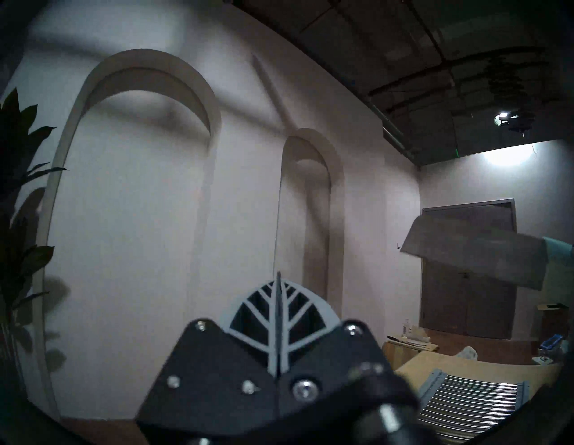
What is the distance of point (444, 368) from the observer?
55.6 centimetres

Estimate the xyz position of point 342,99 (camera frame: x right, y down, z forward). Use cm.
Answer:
(66.2, -131.7, 226.7)

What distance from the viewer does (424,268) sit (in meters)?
3.63

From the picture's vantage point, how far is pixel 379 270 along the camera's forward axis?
2.35 m

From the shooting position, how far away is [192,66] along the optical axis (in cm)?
124.0

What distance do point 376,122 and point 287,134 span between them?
5.599ft

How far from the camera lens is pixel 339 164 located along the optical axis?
213.9 cm

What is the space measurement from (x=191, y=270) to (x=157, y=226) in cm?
32.9

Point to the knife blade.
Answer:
(475, 251)

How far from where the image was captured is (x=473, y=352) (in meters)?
1.26

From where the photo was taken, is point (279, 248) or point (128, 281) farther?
point (279, 248)

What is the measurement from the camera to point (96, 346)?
0.96 meters

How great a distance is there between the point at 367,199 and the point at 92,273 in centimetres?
241.5

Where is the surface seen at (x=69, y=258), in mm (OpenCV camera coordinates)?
(-1088, 192, 935)

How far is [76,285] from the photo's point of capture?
942 millimetres

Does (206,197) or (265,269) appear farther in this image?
(265,269)

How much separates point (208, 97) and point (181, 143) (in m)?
0.36

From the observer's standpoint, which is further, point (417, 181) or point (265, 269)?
point (417, 181)
